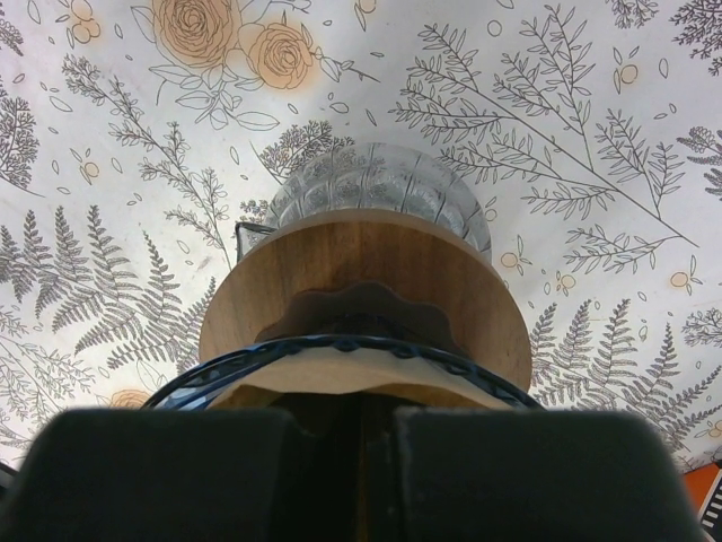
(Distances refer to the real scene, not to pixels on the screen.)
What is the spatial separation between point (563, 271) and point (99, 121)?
0.245 meters

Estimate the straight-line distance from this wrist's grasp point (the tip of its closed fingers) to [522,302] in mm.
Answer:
124

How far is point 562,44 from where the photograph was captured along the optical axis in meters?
0.188

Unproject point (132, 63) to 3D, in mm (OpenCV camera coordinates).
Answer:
(-108, -98, 203)

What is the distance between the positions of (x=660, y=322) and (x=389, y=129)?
17.8cm

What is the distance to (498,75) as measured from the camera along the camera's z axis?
7.65 inches

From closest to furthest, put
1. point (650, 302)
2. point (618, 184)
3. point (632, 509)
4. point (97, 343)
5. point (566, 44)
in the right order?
point (632, 509), point (566, 44), point (618, 184), point (650, 302), point (97, 343)

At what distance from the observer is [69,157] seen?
223 mm

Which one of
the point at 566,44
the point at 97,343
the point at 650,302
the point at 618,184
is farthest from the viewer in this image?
the point at 97,343

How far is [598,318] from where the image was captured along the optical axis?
0.238m

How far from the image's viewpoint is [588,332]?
0.242m

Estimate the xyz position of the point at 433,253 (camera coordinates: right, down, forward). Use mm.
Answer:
(18, -6, 117)

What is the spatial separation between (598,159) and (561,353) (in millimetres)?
108

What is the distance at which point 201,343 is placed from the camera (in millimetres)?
134

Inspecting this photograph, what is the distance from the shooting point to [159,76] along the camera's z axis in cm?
20.5

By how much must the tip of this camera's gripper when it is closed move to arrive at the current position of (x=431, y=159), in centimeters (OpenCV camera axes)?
(3.3, -7.5, 6.1)

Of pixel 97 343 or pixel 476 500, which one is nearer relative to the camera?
pixel 476 500

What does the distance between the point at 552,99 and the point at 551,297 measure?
10.0cm

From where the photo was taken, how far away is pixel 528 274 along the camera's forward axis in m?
0.231

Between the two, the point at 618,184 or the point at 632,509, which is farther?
the point at 618,184

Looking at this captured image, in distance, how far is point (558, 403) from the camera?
0.862ft

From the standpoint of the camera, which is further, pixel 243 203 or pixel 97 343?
pixel 97 343

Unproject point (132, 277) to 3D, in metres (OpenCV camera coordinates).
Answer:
(-0.132, 0.001, 0.249)

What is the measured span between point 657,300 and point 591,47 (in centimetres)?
13.3

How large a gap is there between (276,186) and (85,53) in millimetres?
106

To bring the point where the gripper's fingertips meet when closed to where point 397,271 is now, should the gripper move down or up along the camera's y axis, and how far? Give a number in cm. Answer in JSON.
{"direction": "up", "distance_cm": 2.1}

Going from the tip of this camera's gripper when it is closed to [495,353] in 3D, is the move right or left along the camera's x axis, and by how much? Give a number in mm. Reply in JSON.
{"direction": "right", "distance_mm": 39}
